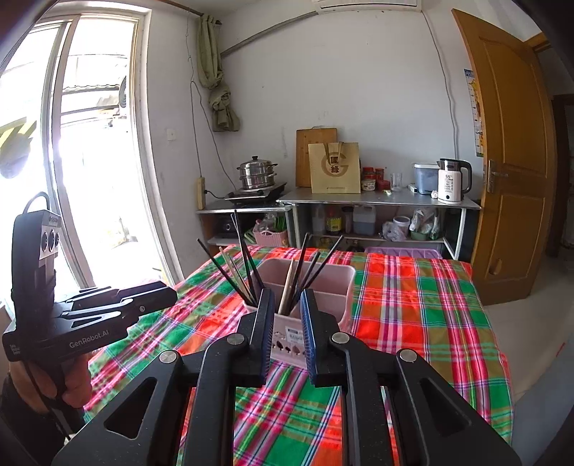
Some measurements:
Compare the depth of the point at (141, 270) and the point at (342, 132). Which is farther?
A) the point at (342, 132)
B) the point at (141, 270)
B
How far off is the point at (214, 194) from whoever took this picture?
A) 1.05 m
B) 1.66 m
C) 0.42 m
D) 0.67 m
B
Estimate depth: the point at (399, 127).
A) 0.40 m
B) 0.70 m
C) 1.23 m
C
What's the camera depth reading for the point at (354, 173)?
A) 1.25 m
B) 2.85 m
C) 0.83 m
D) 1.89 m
A
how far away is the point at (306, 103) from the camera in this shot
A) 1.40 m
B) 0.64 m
A
